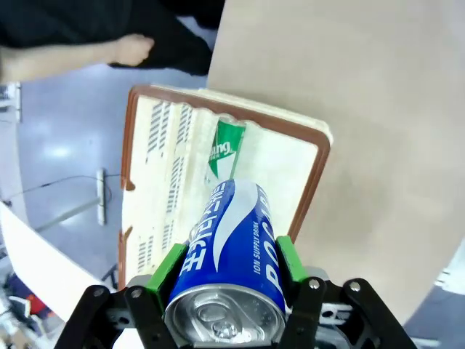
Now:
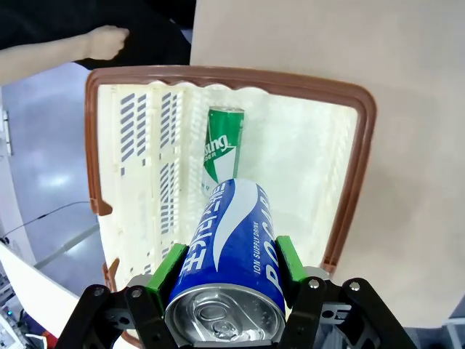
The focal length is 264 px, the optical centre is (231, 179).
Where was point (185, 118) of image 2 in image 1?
[198, 122]
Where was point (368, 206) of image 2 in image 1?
[336, 214]
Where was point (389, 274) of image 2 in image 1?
[349, 274]
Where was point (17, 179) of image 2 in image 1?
[23, 146]
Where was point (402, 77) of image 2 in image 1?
[379, 114]
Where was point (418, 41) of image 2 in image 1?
[399, 85]
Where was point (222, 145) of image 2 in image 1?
[225, 150]
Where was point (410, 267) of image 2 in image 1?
[368, 271]
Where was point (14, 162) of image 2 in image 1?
[22, 129]
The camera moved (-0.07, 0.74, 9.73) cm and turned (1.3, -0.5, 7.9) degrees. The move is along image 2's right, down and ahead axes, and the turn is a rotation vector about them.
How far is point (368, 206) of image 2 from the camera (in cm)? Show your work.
Match in image 1: (336, 214)
Lens distortion: too large to triangulate
Depth ≈ 36.6 cm
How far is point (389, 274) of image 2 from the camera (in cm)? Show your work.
Match in image 1: (349, 274)
Lens distortion: too large to triangulate
Depth ≈ 38.5 cm
